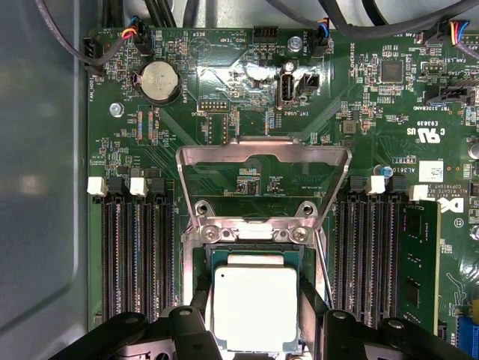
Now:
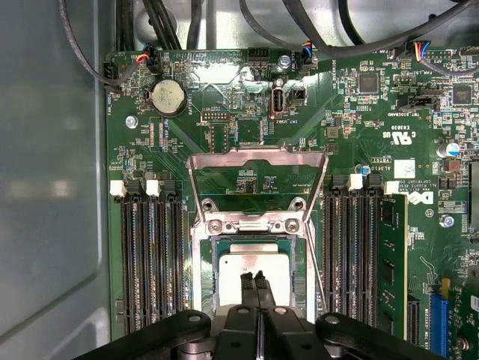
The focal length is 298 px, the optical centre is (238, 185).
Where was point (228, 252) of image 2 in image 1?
[225, 263]
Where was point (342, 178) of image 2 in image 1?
[360, 181]
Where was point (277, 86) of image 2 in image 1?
[286, 71]
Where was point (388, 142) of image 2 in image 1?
[412, 139]
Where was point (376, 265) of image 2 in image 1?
[397, 282]
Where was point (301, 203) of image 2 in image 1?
[310, 208]
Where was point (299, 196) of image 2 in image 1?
[309, 200]
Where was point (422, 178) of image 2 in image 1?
[451, 183]
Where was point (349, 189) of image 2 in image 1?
[369, 193]
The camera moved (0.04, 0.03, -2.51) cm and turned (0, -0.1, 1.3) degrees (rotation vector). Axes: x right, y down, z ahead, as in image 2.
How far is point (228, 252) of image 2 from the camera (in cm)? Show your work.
Match in image 1: (225, 263)
Lens distortion: small
Without the rotation = (225, 263) rotated by (0, 0.1, -1.3) degrees = (227, 263)
Shift in y = 263 − 252 = 11 px
Pixels from centre = 263 − 185 = 78 px
Depth = (focal length × move down − pixels from centre × move ahead) / shift = (298 × 0.03 − 78 × (-2.51)) / 11 = (8.94 − (-195.78)) / 11 = 204.72 / 11 = 18.6 cm
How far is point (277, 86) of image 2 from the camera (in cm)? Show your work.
Match in image 1: (286, 71)
Lens distortion: small
Without the rotation = (286, 71) rotated by (0, 0.1, -1.3) degrees = (284, 70)
Shift in y = 70 − 86 = -16 px
Pixels from centre = 70 − 185 = -115 px
Depth = (focal length × move down − pixels from centre × move ahead) / shift = (298 × 0.03 − (-115) × (-2.51)) / (-16) = (8.94 − 288.65) / (-16) = -279.71 / (-16) = 17.5 cm
